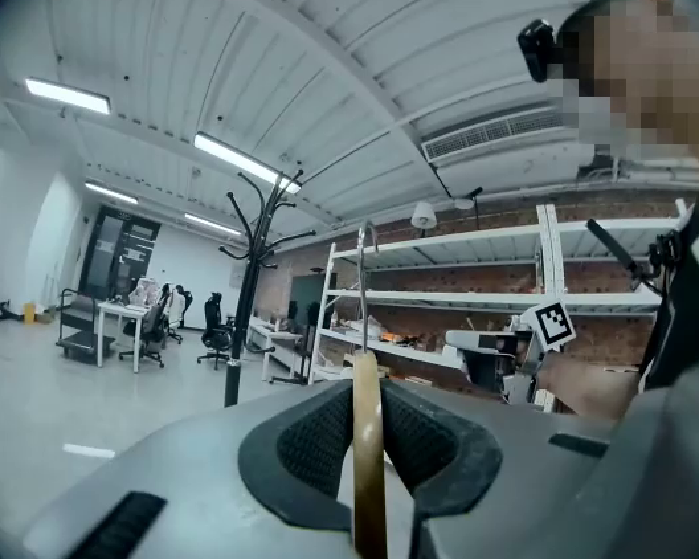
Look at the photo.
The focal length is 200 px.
The coat rack seen at (245, 296) closer than the surface at (291, 333)?
Answer: Yes.
The surface at (519, 240) closer than the surface at (366, 215)?
Answer: Yes.
The surface at (317, 268) closer than the surface at (456, 313)?
Answer: No.
The surface at (462, 256) closer than the surface at (303, 298)?
Answer: Yes.
Please give distance of the coat rack seen at (245, 296) from the surface at (519, 240).
Answer: 5.4 feet.
